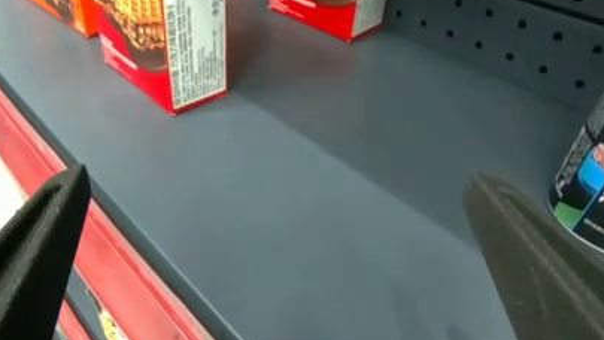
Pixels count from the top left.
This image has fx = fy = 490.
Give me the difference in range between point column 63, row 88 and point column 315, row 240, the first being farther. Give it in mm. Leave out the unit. 92
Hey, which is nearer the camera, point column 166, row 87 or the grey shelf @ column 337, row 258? grey shelf @ column 337, row 258
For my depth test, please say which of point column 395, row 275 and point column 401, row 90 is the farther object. point column 401, row 90
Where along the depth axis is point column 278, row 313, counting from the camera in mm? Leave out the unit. 218
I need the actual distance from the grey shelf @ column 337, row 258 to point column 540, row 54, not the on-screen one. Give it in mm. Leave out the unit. 266
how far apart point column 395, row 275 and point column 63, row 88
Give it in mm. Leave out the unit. 270
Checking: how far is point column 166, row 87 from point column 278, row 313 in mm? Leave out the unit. 179
